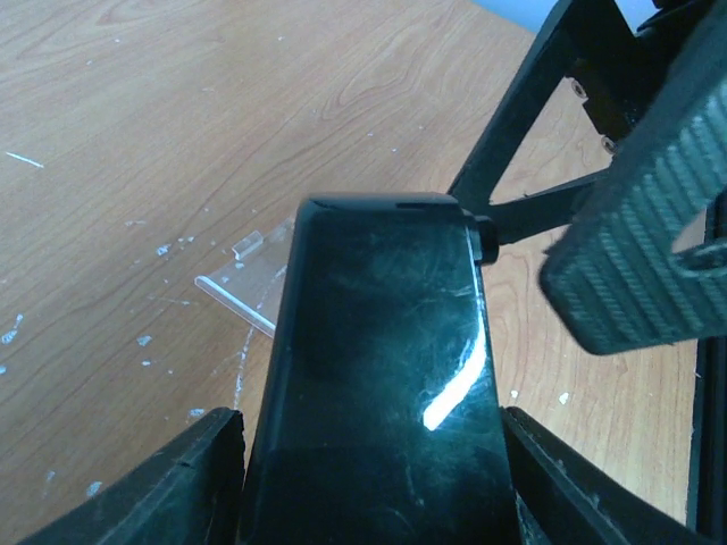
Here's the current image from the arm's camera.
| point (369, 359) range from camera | 83 millimetres. |
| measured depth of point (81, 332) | 217 millimetres. |
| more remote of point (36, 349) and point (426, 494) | Point (36, 349). |
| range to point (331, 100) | 363 millimetres. |
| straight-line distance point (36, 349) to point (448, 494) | 214 millimetres. |
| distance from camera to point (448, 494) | 74 millimetres. |
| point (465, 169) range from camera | 128 millimetres. |
